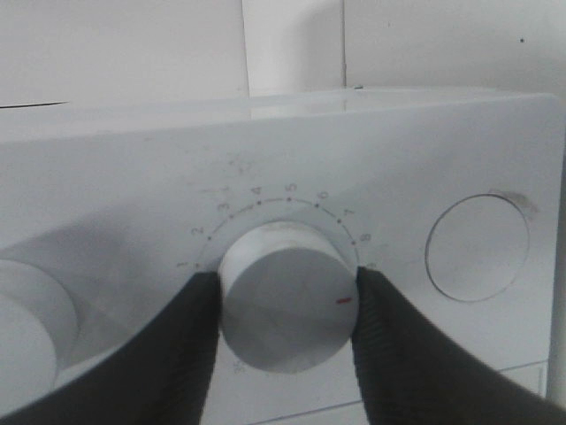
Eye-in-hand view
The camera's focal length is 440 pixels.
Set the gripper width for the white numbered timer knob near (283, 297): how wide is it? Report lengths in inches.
About 1.3 in.
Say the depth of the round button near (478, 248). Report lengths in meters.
About 0.136 m.
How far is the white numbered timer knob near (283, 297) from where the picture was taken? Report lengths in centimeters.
About 10.9 cm.
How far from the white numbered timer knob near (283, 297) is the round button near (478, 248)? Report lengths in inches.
About 2.6 in.
